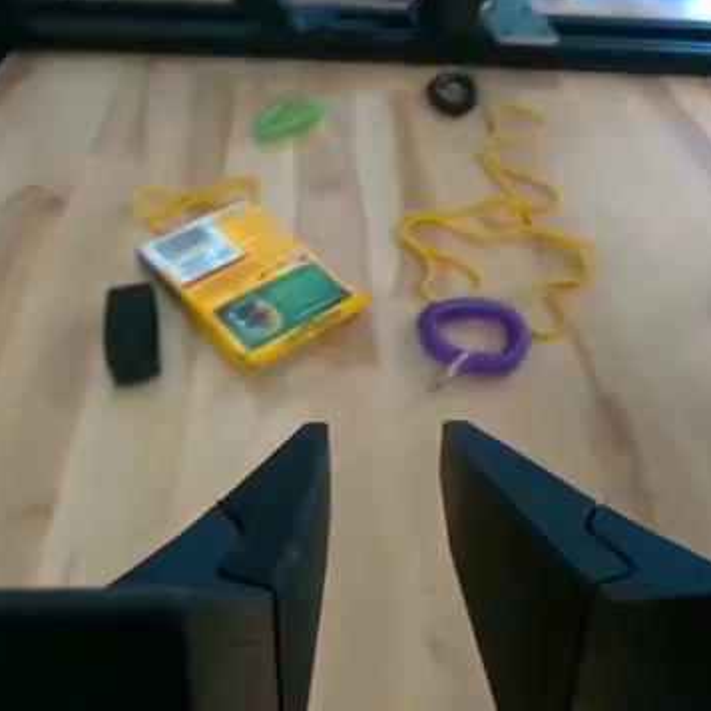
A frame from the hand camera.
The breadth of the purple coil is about 2in.
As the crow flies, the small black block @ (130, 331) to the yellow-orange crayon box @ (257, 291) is 3in.
